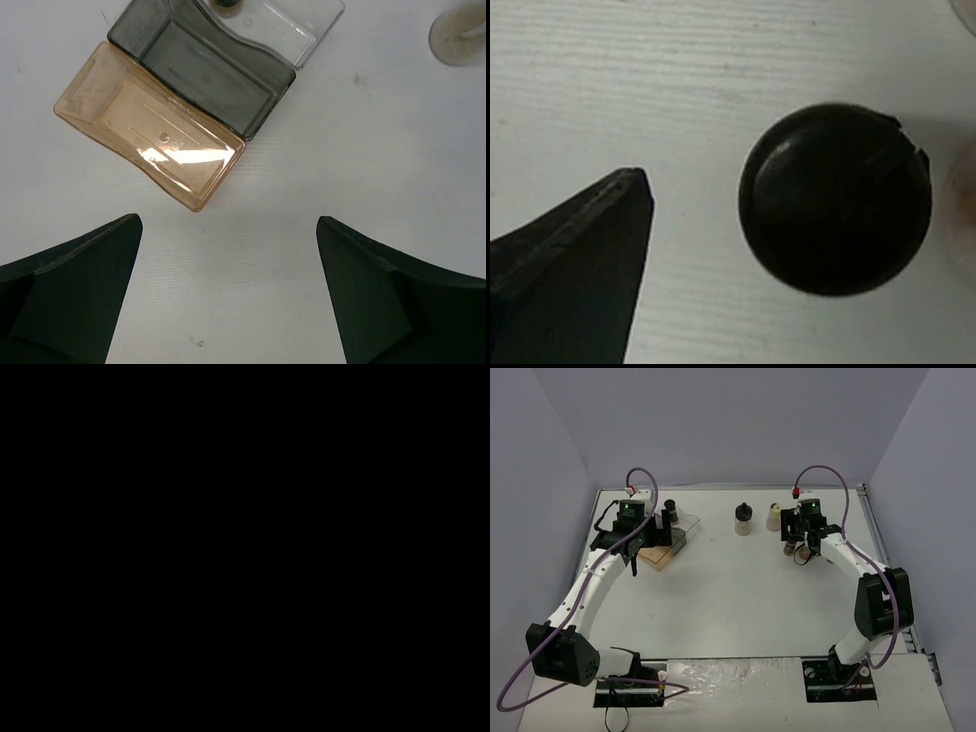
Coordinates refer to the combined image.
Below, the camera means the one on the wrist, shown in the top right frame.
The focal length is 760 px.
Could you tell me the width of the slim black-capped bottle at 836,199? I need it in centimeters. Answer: 4.0
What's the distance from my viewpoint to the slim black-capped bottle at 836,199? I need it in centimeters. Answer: 15.6
